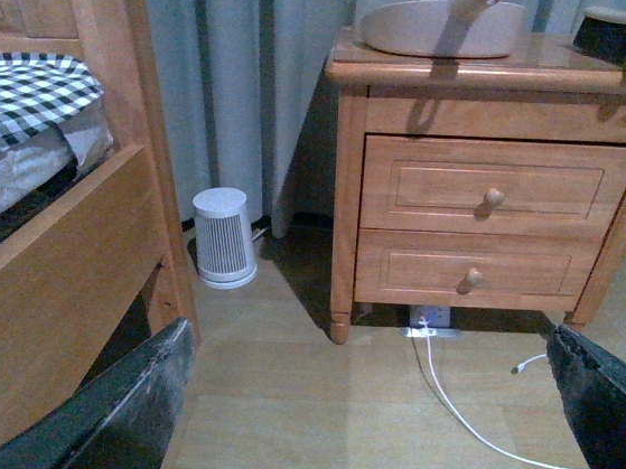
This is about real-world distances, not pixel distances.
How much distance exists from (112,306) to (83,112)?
20.0 cm

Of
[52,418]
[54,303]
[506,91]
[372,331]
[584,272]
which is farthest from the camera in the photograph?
[372,331]

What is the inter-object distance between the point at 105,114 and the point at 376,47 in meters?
0.375

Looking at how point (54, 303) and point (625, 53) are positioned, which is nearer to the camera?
point (54, 303)

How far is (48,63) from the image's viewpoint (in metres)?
0.482

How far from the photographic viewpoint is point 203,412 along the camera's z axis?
0.707 meters

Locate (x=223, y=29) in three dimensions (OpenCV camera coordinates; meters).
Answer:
(-0.169, -0.389, 0.859)

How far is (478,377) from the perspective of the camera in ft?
2.449

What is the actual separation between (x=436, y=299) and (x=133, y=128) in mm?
534

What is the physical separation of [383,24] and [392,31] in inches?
0.83

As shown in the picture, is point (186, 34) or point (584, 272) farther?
point (186, 34)

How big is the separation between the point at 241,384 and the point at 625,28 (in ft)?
2.601

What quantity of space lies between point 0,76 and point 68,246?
18.5cm

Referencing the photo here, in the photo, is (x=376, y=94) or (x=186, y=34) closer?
(x=376, y=94)

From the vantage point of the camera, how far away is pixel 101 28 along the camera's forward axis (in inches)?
18.98

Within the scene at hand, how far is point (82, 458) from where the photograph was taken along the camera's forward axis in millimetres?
65

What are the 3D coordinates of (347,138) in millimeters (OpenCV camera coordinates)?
(49, -133, 621)

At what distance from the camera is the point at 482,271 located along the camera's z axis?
2.357 ft

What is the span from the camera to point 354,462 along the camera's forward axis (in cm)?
63.6

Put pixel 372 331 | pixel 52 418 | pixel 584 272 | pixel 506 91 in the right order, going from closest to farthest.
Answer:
pixel 52 418, pixel 506 91, pixel 584 272, pixel 372 331

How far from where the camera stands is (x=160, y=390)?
0.084 metres

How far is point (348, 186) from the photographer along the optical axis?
0.657 meters

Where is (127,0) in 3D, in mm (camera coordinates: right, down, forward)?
(-197, -248, 483)
